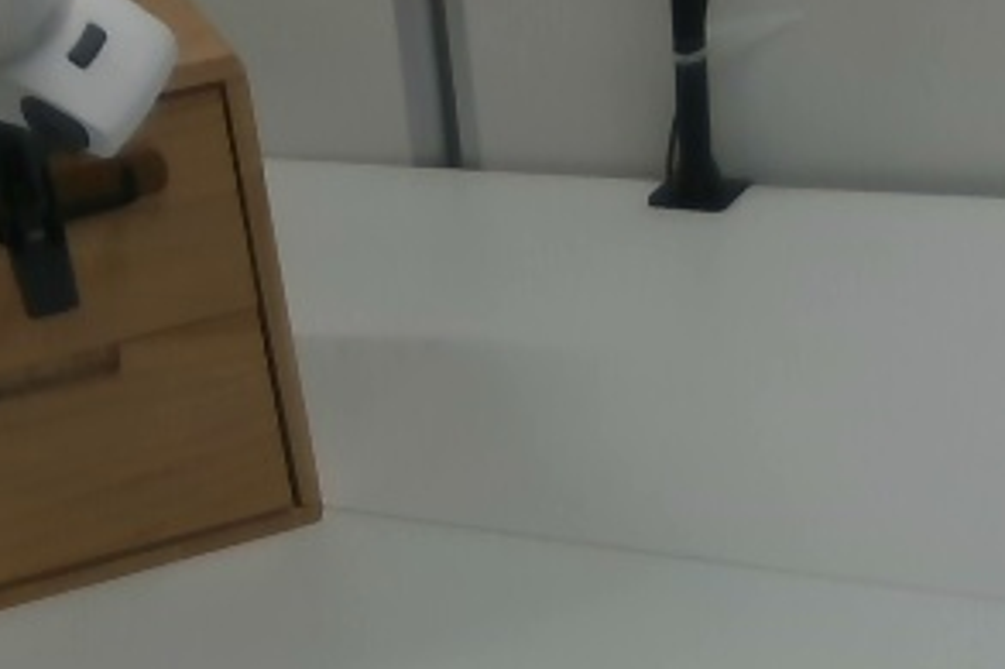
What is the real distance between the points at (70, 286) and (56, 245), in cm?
3.3
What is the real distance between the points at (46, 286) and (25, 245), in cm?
4.7
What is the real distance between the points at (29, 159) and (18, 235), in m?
0.04
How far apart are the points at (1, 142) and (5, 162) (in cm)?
1.6
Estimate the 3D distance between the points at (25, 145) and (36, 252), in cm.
5.2
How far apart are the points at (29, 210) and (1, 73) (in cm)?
10.8
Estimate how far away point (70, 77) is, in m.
0.91
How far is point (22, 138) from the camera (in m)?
0.96
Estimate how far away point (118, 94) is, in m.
0.91
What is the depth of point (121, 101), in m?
0.91
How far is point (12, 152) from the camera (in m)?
0.97
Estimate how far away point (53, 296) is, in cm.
103.2
